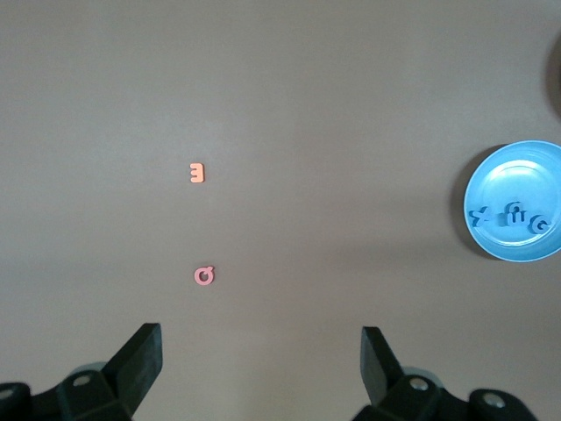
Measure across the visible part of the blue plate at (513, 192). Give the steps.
Physical size: about 19.1 cm
Edge pixels: (512, 144), (512, 260)
Size in the image = 260 - 144 = 116 px
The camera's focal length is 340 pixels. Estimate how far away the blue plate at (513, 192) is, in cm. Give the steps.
Depth = focal length * physical size / size in the image = 340 * 19.1 / 116 = 56.0 cm
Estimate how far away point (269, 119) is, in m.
0.57
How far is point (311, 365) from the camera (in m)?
0.62
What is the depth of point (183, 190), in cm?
58.8
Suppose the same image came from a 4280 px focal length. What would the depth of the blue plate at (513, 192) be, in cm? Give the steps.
Depth = focal length * physical size / size in the image = 4280 * 19.1 / 116 = 704.7 cm
